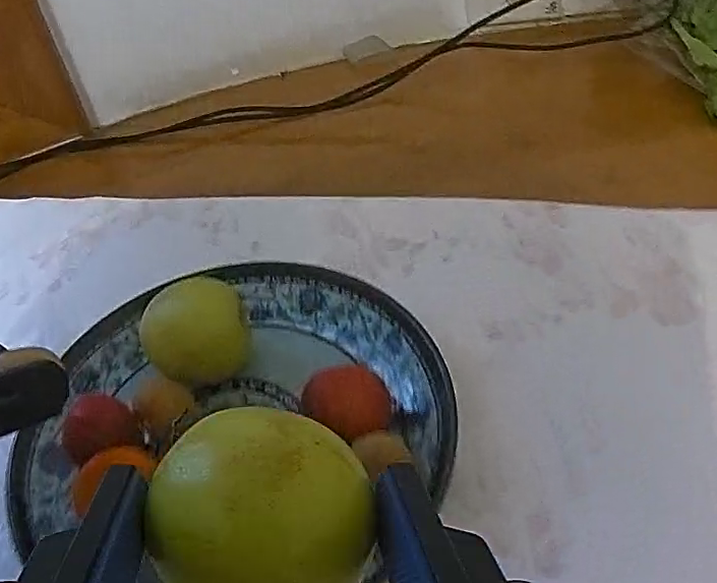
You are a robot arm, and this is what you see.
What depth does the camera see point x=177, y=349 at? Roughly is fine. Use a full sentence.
From where the picture was taken, point x=177, y=349 is about 23 centimetres away.
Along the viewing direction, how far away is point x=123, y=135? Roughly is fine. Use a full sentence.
The camera sees point x=123, y=135 at a depth of 46 centimetres.
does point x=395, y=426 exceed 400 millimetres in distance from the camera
No
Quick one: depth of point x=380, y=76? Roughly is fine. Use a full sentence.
The camera is separated from point x=380, y=76 by 46 centimetres.
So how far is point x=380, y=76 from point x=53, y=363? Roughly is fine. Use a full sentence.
The real-world distance between point x=380, y=76 and point x=53, y=363 is approximately 36 centimetres.
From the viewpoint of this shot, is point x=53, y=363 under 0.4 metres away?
Yes
